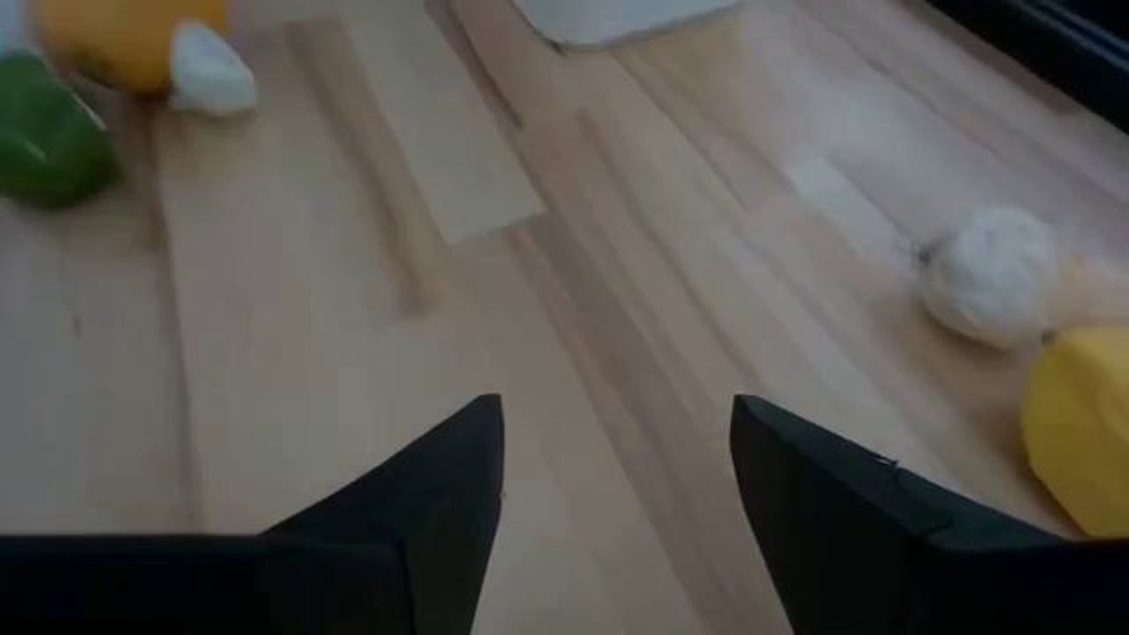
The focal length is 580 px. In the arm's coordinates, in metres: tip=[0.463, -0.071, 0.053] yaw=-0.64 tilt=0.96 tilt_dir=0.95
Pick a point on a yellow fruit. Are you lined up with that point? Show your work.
Yellow fruit: at (1076, 411)
Going straight down, the gripper lands at: (613, 512)
Gap right in the picture ≈ 0.118 m
Gap up in the picture ≈ 0.017 m
Picture right, in the arm's axes = (cos(yaw), sin(yaw)) = (cos(-0.64), sin(-0.64)) = (0.802, -0.597)
Picture up, in the arm's axes = (-sin(yaw), cos(yaw)) = (0.597, 0.802)
Move = gap right × picture right + gap up × picture up = 0.118 × (0.802, -0.597) + 0.017 × (0.597, 0.802) = (0.105, -0.057) m
Target = tip + move = (0.463, -0.071) + (0.105, -0.057) = (0.568, -0.128) m
Length of the move = √(0.105² + (-0.057)²) = 0.119 m
Lined up (within 0.02 m)? 0.119 ≥ 0.02, so no
